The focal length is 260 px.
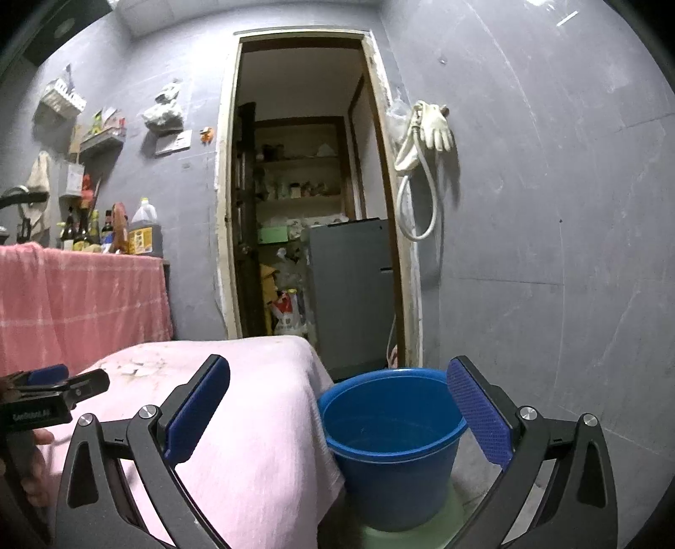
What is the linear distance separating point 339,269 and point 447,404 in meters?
0.984

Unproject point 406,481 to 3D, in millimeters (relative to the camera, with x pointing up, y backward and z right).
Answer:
(-283, -277, 101)

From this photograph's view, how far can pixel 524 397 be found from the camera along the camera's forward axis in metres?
0.528

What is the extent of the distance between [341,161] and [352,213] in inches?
20.15

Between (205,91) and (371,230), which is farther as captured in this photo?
(371,230)

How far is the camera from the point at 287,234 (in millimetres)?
2060

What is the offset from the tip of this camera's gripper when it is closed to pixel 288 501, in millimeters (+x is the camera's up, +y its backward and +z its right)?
(-154, -33, -41)

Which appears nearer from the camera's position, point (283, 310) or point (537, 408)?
point (537, 408)

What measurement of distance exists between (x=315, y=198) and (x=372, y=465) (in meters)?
2.202

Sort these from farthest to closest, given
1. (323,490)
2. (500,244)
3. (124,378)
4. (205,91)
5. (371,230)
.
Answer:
(371,230) > (205,91) > (500,244) > (124,378) > (323,490)

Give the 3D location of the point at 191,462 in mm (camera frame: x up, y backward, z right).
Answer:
(-159, -161, -126)

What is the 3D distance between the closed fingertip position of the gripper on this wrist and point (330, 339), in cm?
124.5

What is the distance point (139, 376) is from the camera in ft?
0.976

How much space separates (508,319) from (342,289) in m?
0.859

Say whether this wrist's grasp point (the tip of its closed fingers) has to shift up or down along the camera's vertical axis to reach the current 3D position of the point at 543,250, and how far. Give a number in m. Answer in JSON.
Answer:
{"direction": "up", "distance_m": 0.112}

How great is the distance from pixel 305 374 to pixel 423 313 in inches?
30.46

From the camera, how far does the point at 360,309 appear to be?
1.366 meters

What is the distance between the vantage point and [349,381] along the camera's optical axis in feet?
1.634

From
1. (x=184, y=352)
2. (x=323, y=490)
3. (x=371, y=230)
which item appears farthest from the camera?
(x=371, y=230)

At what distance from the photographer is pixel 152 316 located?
67.5 centimetres

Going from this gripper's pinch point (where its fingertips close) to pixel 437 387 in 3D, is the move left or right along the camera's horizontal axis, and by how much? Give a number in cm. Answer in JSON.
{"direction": "right", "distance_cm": 20.0}

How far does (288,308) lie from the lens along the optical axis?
6.000 ft

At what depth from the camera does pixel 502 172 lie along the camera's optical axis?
0.563 m

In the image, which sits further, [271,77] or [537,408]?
[271,77]

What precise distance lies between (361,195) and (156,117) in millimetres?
1695

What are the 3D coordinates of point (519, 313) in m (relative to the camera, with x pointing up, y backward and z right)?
(-0.089, -0.574, 0.503)

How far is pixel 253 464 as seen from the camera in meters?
0.186
